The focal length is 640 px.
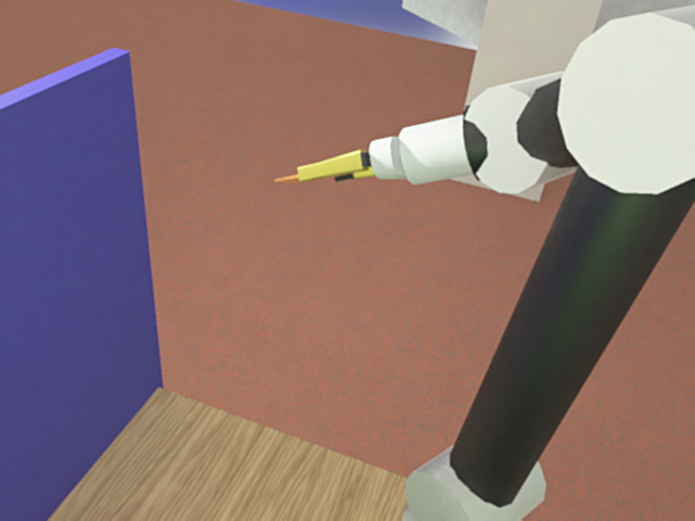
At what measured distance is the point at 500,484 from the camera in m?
0.647

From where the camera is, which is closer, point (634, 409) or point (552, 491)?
point (552, 491)

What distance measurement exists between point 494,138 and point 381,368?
1.340 m

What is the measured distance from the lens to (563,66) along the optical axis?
250.3cm

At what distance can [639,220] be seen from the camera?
0.435 m

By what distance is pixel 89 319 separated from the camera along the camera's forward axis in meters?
0.751

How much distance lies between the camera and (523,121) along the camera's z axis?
59.6cm

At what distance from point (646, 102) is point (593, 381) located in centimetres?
173.6

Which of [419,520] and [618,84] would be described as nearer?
[618,84]

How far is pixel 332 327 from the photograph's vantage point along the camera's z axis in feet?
6.671

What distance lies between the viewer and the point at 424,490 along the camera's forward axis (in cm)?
70.5

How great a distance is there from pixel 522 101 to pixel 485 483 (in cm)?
38.2

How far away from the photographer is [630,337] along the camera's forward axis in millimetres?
2141

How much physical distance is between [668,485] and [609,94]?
5.230 feet

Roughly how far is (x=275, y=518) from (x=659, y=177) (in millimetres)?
640

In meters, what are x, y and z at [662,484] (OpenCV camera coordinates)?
(0.824, 0.586, 1.666)

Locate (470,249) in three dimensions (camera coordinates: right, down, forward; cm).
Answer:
(47.9, -4.4, 247.8)

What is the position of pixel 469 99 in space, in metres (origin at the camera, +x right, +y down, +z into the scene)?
(0.517, -0.683, 2.698)

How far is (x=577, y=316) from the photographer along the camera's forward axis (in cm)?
49.7

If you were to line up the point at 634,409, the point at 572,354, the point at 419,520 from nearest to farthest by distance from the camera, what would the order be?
1. the point at 572,354
2. the point at 419,520
3. the point at 634,409

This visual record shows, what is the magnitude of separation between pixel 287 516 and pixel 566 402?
0.425 meters

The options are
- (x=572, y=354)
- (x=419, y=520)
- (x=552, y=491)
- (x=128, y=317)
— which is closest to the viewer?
(x=572, y=354)
